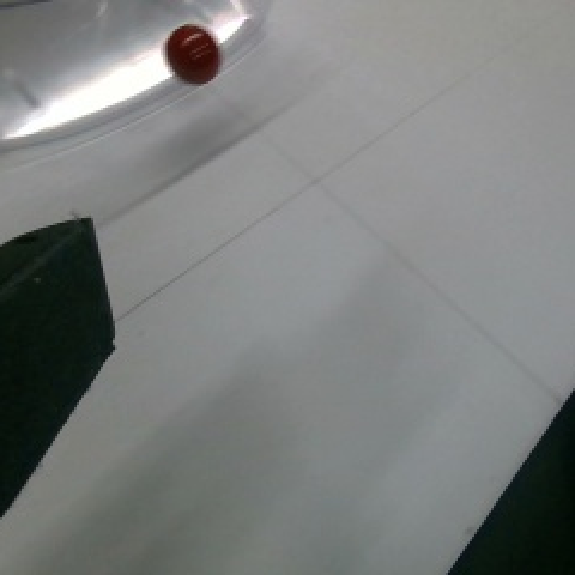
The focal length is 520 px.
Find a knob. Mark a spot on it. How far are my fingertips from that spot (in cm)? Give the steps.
Where the fingertips would meet: at (353, 265), depth ≈ 10.8 cm
Knob: at (195, 53), depth ≈ 15.5 cm
Forward = object depth - fingertip depth = 15.5 - 10.8 = 4.7 cm
Right of the fingertips ≈ -4.5 cm
Down from the fingertips ≈ -6.6 cm
Straight-line distance = √(forward² + right² + down²) = √(4.7² + (-4.5)² + (-6.6)²) = 9.3 cm
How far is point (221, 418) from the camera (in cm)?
13.7
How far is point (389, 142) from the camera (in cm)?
19.9
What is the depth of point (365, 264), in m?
0.170
